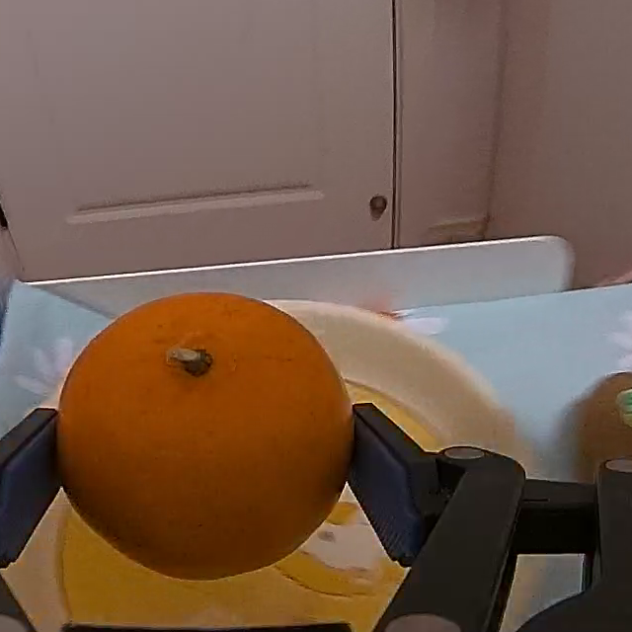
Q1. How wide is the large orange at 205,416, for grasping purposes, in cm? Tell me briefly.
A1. Around 5.5 centimetres across.

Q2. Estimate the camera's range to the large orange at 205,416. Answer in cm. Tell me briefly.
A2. About 12.6 centimetres.

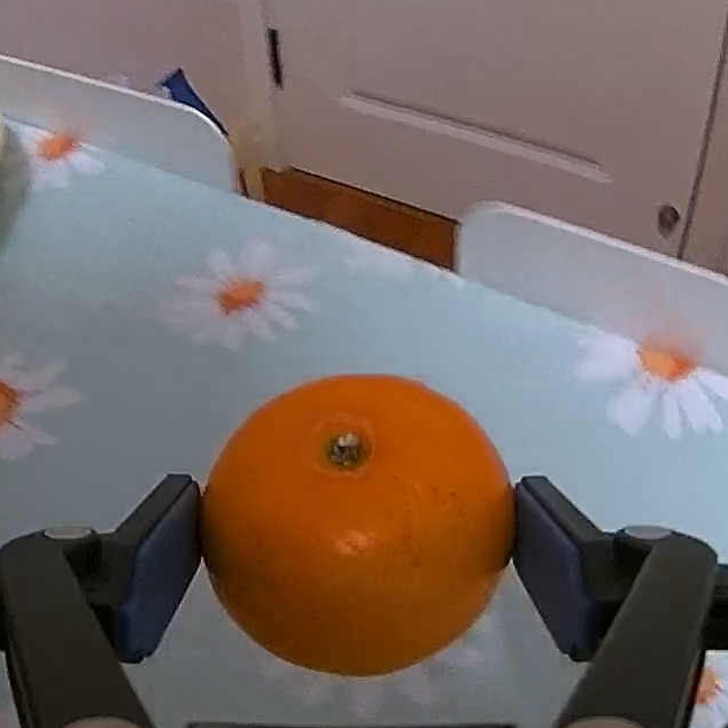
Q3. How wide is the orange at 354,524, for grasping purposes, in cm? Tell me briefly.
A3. Around 4.8 centimetres across.

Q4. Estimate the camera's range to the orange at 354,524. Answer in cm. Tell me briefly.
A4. About 11.9 centimetres.

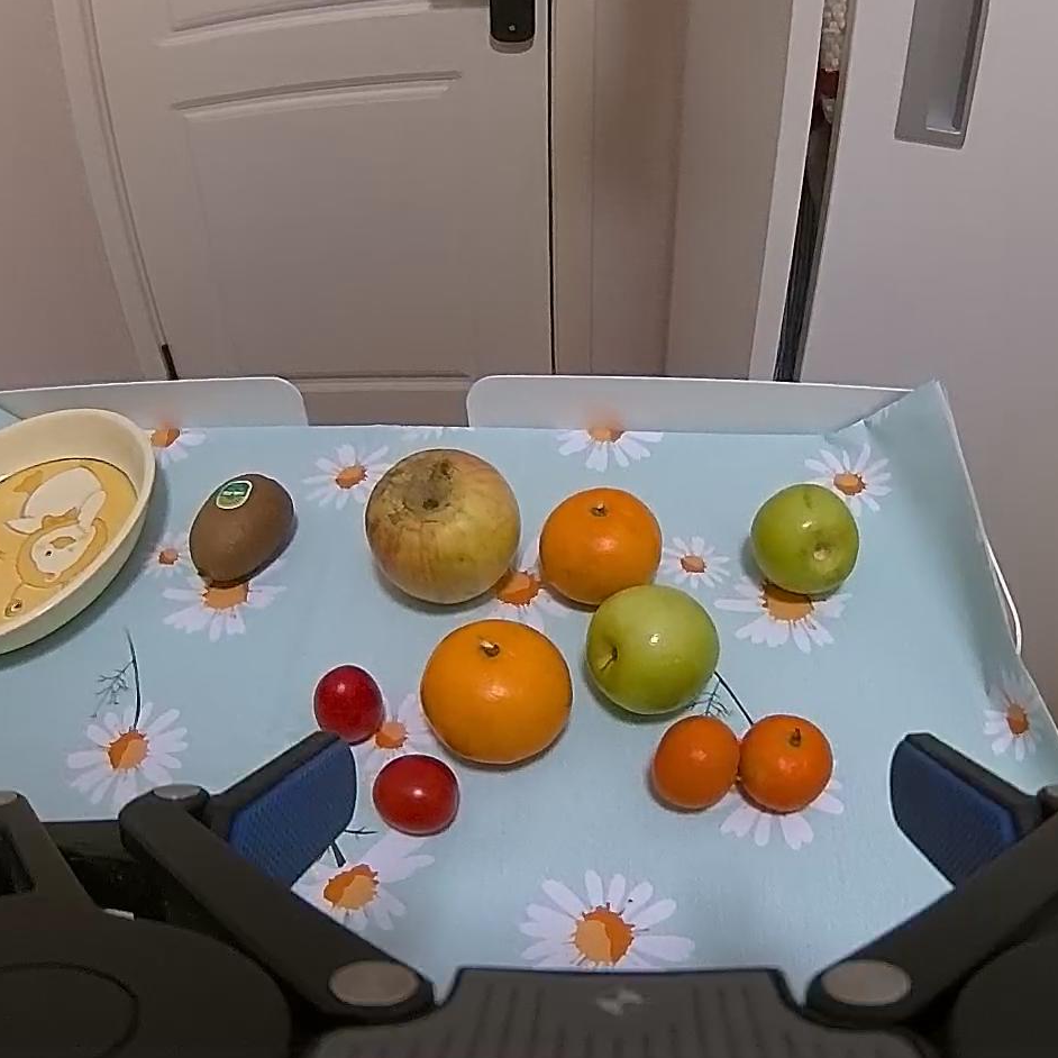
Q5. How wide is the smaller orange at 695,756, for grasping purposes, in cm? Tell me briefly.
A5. Around 3.3 centimetres across.

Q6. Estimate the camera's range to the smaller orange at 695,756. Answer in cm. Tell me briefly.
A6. About 31.2 centimetres.

